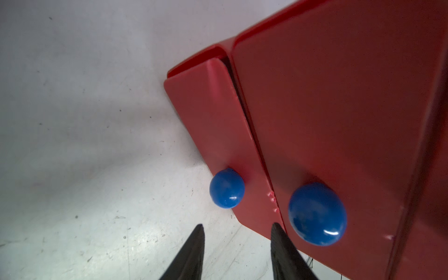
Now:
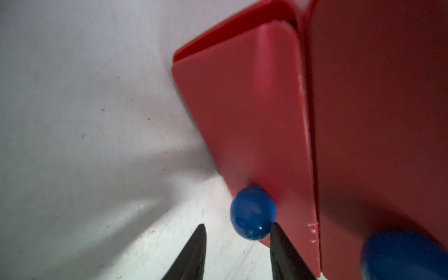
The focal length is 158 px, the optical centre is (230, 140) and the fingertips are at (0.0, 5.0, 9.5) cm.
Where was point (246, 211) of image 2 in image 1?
[221, 187]
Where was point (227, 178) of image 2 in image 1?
[209, 164]
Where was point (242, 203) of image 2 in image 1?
[218, 181]
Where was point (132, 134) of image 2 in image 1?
[138, 127]
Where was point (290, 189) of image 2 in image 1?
[254, 171]
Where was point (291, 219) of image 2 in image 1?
[256, 192]
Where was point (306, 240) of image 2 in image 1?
[270, 209]
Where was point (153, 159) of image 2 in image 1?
[153, 146]
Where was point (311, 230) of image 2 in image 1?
[271, 199]
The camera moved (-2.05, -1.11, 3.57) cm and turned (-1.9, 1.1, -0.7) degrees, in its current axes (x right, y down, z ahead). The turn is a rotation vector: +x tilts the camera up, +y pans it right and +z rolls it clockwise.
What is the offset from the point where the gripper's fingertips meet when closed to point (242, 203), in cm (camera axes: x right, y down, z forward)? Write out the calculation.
Same point in image 1: (218, 181)
Lens distortion: small
With the camera's turn undone = (218, 181) rotated by (1.9, -1.1, 0.7) degrees = (215, 175)
Shift in y = 175 - 203 = -28 px
Pixels from centre = 175 - 140 = 35 px
Depth = (focal length * move down - pixels from centre * move ahead) / shift = (158 * (-1.11) - 35 * 3.57) / (-28) = (-175.38 - 124.95) / (-28) = -300.33 / (-28) = 10.7 cm
Right of the camera ~ 0.8 cm
Down from the camera ~ 4.1 cm
Offset = (right, down, depth) - fingertips = (0.8, 4.1, 10.7) - (0.0, 5.0, 9.5) = (0.8, -0.9, 1.2) cm
Between the fingers? maybe
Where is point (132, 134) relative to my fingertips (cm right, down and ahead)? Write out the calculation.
Same point in image 1: (138, 127)
Lens distortion: small
With the camera's turn undone = (138, 127) rotated by (1.9, -1.1, 0.7) degrees = (134, 120)
Shift in y = 120 - 134 = -14 px
Pixels from centre = 120 - 140 = -20 px
Depth = (focal length * move down - pixels from centre * move ahead) / shift = (158 * (-1.11) - (-20) * 3.57) / (-14) = (-175.38 - (-71.4)) / (-14) = -103.98 / (-14) = 7.4 cm
Right of the camera = (x - centre x) * depth / focal length = (132 - 230) * 7.4 / 158 = -4.6 cm
Down from the camera = (y - centre y) * depth / focal length = (134 - 140) * 7.4 / 158 = -0.3 cm
Offset = (right, down, depth) - fingertips = (-4.6, -0.3, 7.4) - (0.0, 5.0, 9.5) = (-4.6, -5.3, -2.1) cm
Between the fingers? no
